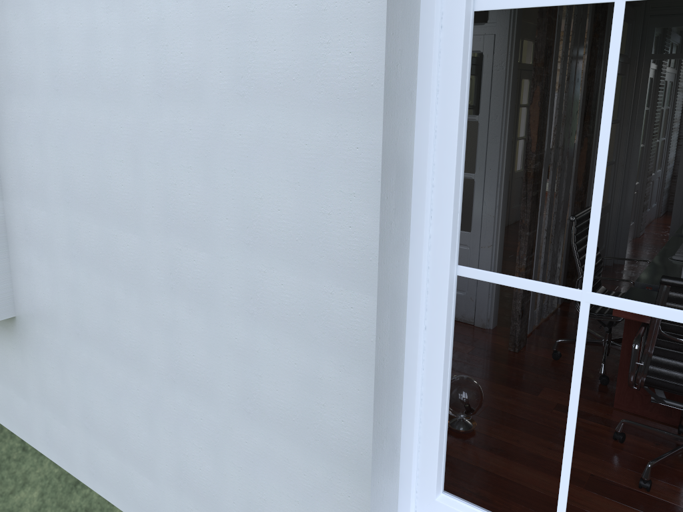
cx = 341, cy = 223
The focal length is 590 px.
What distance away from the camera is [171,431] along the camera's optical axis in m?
2.23

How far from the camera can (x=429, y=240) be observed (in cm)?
129

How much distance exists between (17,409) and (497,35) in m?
3.73

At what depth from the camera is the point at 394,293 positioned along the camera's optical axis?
1.28 m

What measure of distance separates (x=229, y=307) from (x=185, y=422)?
0.57 m

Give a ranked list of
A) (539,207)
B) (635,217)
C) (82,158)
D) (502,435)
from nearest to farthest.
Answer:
1. (82,158)
2. (502,435)
3. (539,207)
4. (635,217)

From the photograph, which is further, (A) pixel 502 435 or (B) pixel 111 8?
(A) pixel 502 435

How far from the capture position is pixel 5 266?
2.78 metres

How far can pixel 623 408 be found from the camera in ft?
11.2

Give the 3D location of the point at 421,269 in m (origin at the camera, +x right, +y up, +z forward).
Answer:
(0.18, -0.10, 1.30)

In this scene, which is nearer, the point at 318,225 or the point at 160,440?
the point at 318,225

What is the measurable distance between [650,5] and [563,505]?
5.91m

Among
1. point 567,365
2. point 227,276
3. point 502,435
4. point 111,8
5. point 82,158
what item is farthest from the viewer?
point 567,365

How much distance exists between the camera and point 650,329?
8.78ft

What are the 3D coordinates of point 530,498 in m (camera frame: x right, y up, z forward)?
(0.85, -1.24, 2.66)

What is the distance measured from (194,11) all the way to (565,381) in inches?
125

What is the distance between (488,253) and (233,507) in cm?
289

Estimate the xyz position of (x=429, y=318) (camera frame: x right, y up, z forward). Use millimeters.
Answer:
(196, -214, 1323)

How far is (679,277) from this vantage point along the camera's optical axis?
3.51 metres

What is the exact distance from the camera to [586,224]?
3.97 m

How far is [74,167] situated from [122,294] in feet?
1.76

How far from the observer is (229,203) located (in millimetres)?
1826

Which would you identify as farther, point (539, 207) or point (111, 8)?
point (539, 207)
